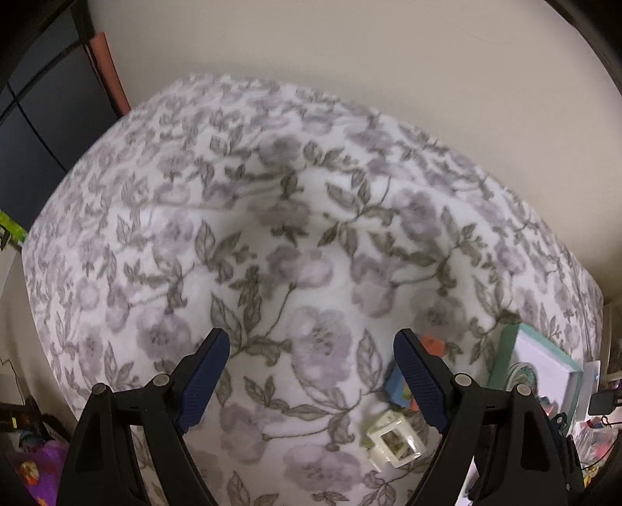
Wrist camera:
**Please determine whether the point at (136, 380) is closer to the camera than the point at (209, 202).
[A] No [B] Yes**
B

**What's the camera's distance to the point at (162, 434)?
[A] 6.6cm [B] 3.1cm [C] 4.5cm [D] 9.6cm**
C

**Find the depth of the point at (179, 117).
[A] 83.8cm [B] 36.1cm [C] 127.6cm [D] 55.0cm**
B

**What's the distance to the point at (237, 111) from the camera position?
[A] 35.3cm [B] 56.5cm**
A

**If I'm looking through this camera, how far away is the point at (255, 454)?
[A] 17.2cm [B] 173.1cm [C] 80.2cm [D] 37.2cm**
A

